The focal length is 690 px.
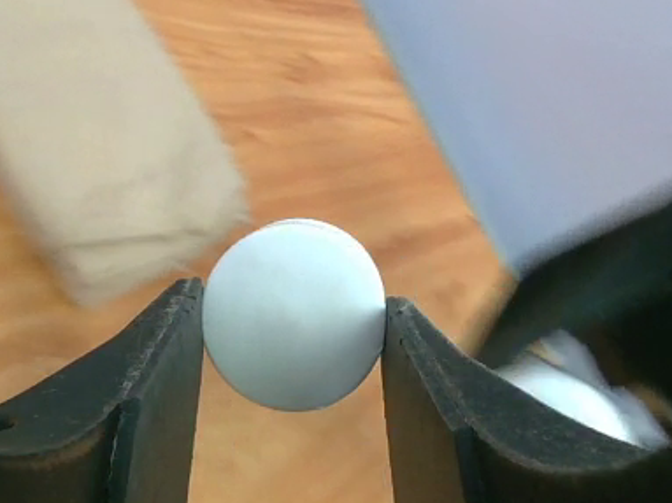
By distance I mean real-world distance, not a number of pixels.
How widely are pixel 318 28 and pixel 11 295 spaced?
420 millimetres

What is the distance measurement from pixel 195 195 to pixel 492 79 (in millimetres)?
474

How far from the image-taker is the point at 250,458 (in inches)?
14.79

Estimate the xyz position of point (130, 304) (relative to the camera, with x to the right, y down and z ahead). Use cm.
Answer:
(-11.0, 2.8, 36.2)

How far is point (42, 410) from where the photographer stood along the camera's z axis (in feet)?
0.261

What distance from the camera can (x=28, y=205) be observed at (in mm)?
318

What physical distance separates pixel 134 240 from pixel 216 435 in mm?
113

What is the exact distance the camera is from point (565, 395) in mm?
197

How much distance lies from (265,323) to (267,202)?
347 mm

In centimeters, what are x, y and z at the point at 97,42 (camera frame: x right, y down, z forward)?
(-14.0, -12.3, 39.0)

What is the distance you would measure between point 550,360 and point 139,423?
170 millimetres

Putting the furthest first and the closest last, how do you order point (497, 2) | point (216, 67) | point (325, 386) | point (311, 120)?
point (497, 2), point (311, 120), point (216, 67), point (325, 386)

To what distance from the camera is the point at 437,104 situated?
799 mm

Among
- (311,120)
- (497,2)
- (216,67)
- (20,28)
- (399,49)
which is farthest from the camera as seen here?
(399,49)

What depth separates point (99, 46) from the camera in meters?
0.390

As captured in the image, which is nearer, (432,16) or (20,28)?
(20,28)

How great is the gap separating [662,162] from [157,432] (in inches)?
26.80

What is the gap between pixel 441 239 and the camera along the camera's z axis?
62.7 centimetres

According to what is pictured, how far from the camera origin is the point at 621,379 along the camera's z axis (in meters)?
0.257

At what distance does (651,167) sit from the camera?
68.3cm

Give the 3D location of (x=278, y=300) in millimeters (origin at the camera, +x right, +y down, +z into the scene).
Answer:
(-12, 10, 137)

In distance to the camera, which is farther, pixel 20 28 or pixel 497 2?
pixel 497 2

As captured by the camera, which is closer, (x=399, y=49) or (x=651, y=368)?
(x=651, y=368)
